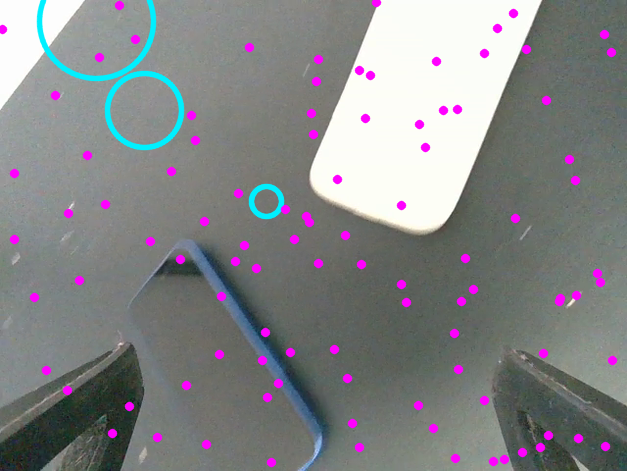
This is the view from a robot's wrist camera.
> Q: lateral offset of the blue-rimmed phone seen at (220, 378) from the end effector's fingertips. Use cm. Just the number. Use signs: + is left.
+5.7
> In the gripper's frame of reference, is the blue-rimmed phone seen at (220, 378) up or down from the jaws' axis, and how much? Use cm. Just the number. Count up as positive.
-9.9
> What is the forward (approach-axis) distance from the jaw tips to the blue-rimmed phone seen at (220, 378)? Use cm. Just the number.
9.4
